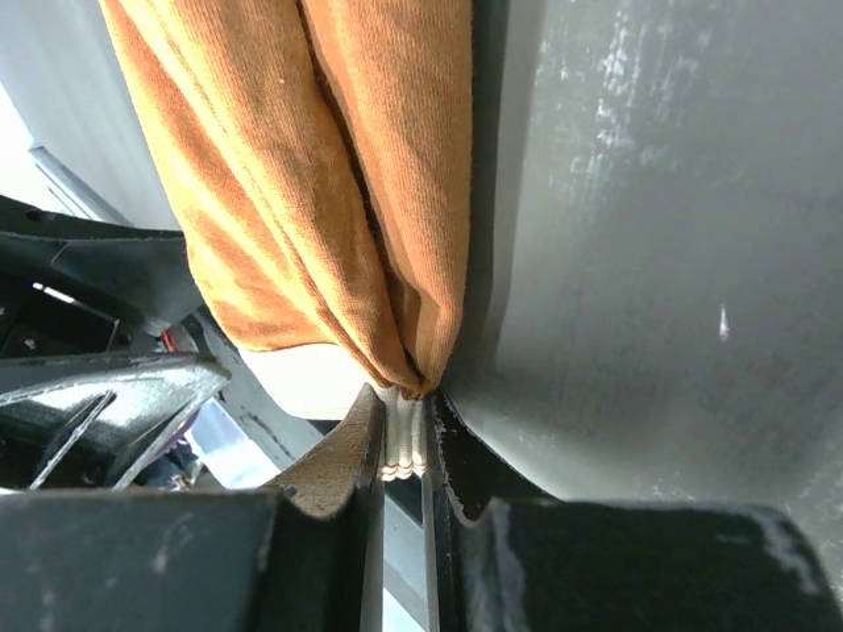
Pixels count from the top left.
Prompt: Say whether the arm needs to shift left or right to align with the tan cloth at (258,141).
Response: left

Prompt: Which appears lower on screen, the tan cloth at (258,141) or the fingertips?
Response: the fingertips

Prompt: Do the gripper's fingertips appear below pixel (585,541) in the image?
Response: no

